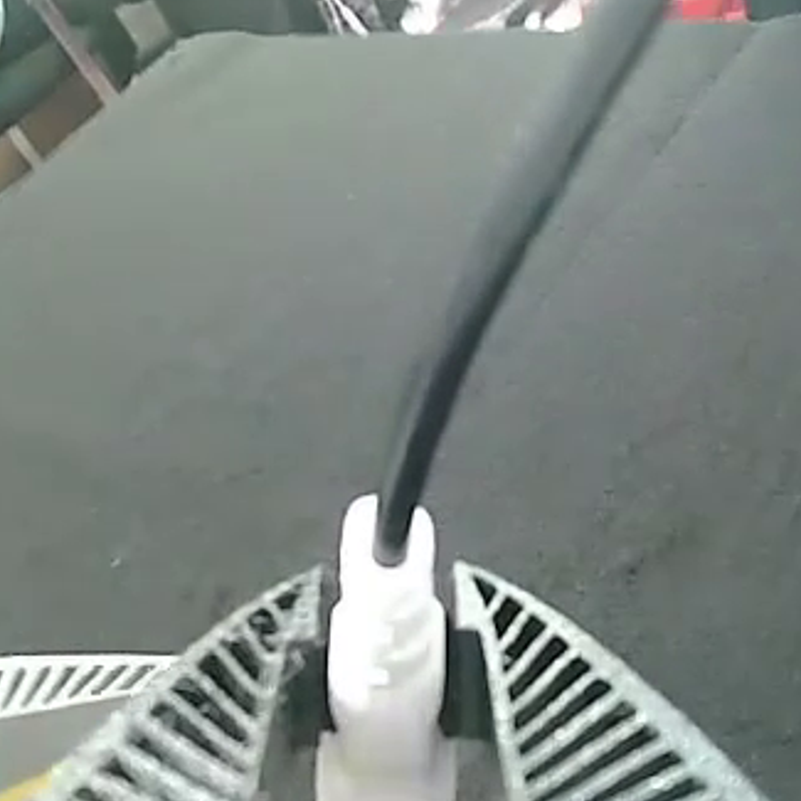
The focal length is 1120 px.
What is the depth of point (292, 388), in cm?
41.8
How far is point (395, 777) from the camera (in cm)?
12.6
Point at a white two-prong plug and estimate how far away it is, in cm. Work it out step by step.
Pixel: (380, 711)
Endpoints: (329, 666), (444, 666)
Span in the image = 444 - 329 = 115 px
Physical span ≈ 1.2 cm
Distance from the camera = focal length · physical span / span in the image = 1120 · 1.2 / 115 = 11.7 cm
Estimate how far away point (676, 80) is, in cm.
46.4
